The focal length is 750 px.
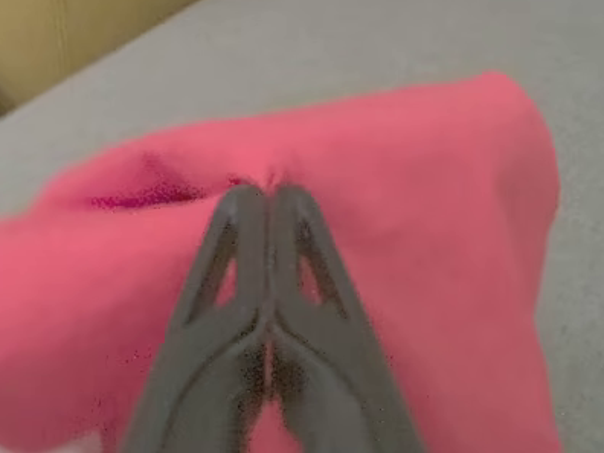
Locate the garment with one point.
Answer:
(3, 327)

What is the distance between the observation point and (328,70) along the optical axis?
1.460ft

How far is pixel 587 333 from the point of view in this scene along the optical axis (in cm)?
31.5

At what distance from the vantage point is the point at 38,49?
0.515 metres

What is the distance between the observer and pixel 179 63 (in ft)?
1.432

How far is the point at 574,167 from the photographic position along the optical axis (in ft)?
1.278
